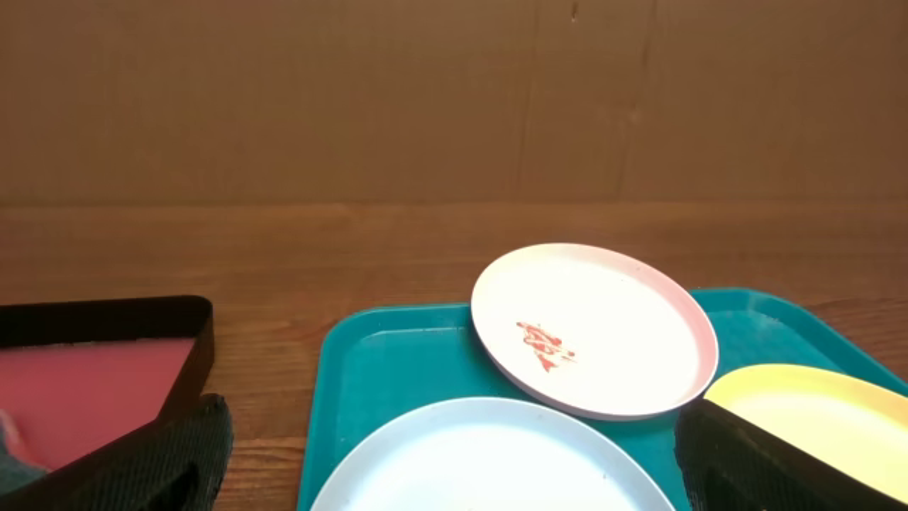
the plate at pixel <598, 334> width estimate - 18.1 centimetres
